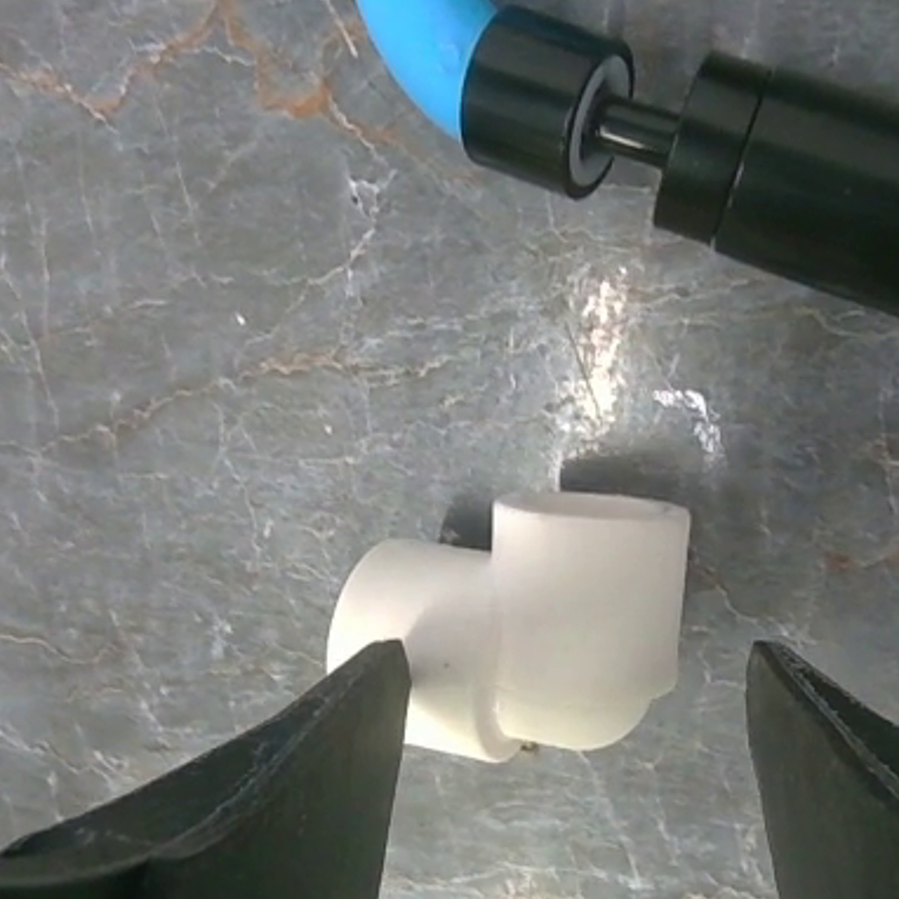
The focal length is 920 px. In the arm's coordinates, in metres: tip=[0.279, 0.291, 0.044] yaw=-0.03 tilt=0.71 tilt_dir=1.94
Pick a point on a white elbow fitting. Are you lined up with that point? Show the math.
White elbow fitting: pixel (537, 638)
Going straight down, the gripper lands at: (576, 662)
Offset right in the picture ~ -0.006 m
Offset up in the picture ~ 0.004 m
Picture right, in the arm's axes = (cos(yaw), sin(yaw)) = (cos(-0.03), sin(-0.03)) = (1.000, -0.030)
Picture up, in the arm's axes = (-sin(yaw), cos(yaw)) = (0.030, 1.000)
Move = offset right * picture right + offset up * picture up = -0.006 * (1.000, -0.030) + 0.004 * (0.030, 1.000) = (-0.006, 0.004) m
Target = tip + move = (0.279, 0.291) + (-0.006, 0.004) = (0.273, 0.295) m
Distance to move = sqrt((-0.006)**2 + 0.004**2) = 0.007 m
Lined up (within 0.02 m)? 0.007 < 0.02, so yes
